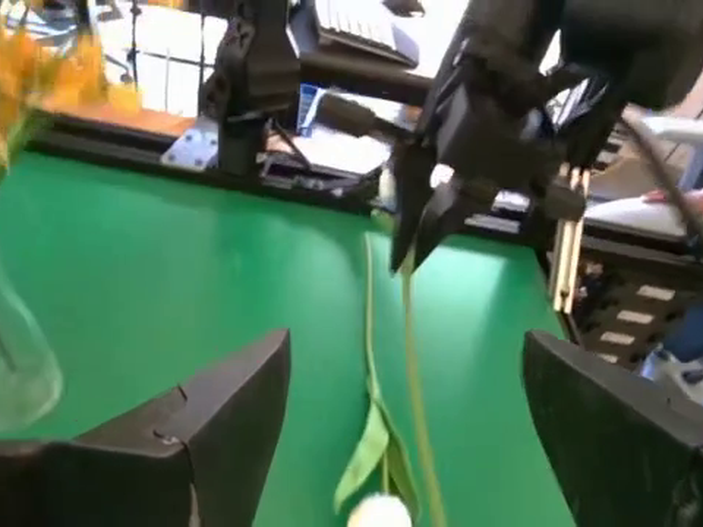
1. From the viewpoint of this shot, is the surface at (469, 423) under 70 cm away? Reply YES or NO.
YES
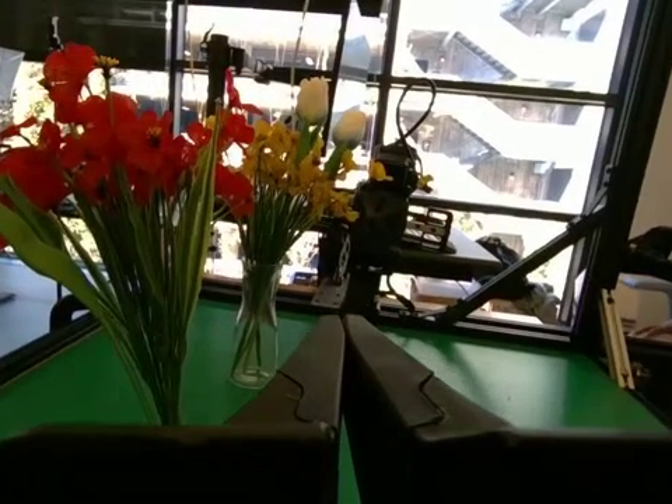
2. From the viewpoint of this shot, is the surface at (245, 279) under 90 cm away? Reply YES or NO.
YES
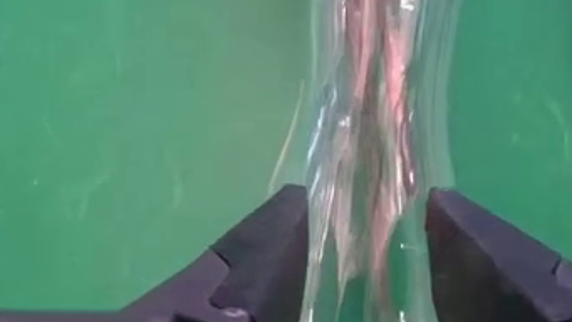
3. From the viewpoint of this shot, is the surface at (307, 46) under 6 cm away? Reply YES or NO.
NO
